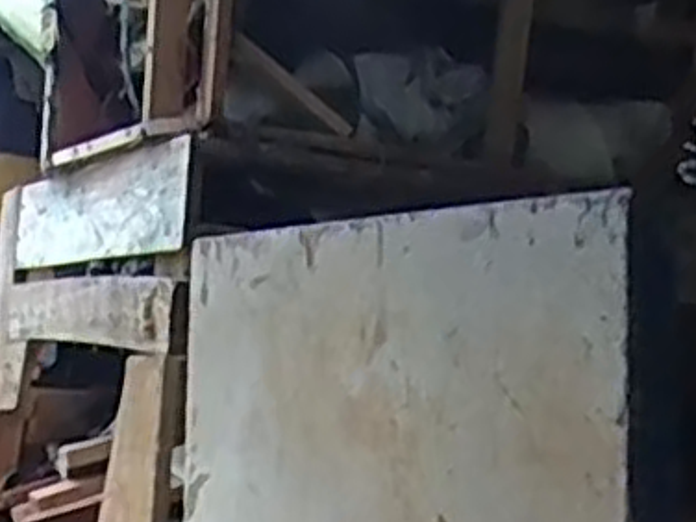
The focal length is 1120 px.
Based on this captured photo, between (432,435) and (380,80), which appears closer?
(432,435)

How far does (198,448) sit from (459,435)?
1.304 ft

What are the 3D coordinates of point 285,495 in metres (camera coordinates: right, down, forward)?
(-0.058, 0.219, 1.049)

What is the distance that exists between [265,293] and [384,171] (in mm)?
429

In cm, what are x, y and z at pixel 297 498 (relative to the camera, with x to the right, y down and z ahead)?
(-4.7, 21.8, 103.0)

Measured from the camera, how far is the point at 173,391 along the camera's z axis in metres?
1.25

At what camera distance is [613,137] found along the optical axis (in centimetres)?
176.7

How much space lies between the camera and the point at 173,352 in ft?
4.26

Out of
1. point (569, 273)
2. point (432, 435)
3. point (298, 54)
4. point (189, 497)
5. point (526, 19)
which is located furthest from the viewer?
point (526, 19)

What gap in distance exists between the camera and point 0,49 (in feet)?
6.83

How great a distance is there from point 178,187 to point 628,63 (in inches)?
31.90

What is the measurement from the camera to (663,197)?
1.83 meters

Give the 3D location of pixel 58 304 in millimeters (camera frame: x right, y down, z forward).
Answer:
(-434, 65, 1665)

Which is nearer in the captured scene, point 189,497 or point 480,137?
point 189,497

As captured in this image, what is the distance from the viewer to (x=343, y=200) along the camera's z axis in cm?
147.4

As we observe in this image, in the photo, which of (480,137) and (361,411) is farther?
(480,137)

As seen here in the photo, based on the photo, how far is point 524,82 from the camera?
170.1 centimetres

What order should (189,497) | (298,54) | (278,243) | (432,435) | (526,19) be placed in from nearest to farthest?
1. (432,435)
2. (278,243)
3. (189,497)
4. (298,54)
5. (526,19)

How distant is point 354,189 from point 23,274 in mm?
665

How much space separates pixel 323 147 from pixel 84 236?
0.42 meters

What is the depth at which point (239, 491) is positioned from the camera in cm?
111.0

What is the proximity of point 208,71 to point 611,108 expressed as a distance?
0.69m

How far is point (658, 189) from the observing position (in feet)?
5.98
